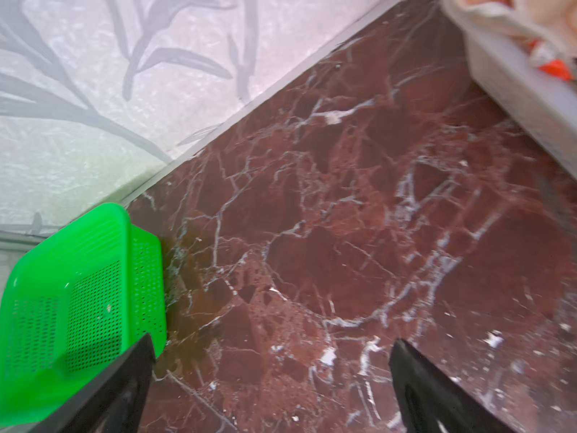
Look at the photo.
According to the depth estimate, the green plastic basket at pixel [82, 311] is 47 centimetres from the camera.
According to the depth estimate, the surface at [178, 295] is 39 centimetres from the camera.
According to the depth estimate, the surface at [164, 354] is 38 centimetres from the camera.
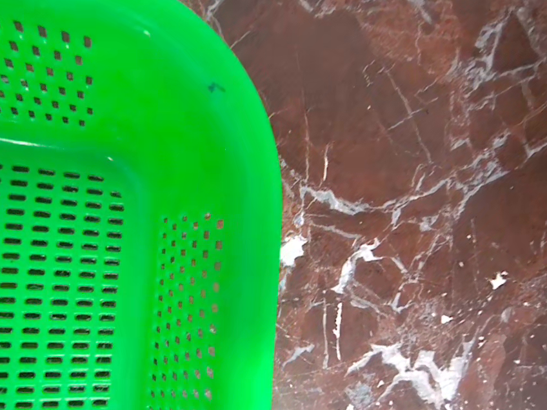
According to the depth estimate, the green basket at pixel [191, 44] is 15 centimetres from the camera.
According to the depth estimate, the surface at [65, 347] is 21 centimetres from the camera.
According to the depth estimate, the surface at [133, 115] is 19 centimetres from the camera.
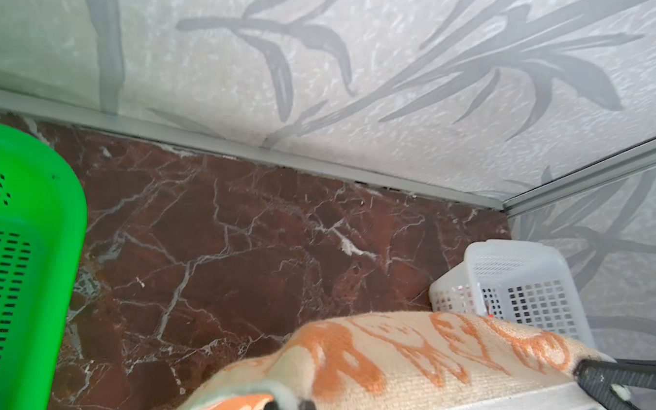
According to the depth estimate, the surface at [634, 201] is 65 centimetres from the camera.
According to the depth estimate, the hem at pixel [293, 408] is 8 centimetres from the camera.
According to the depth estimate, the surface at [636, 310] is 63 centimetres from the camera.
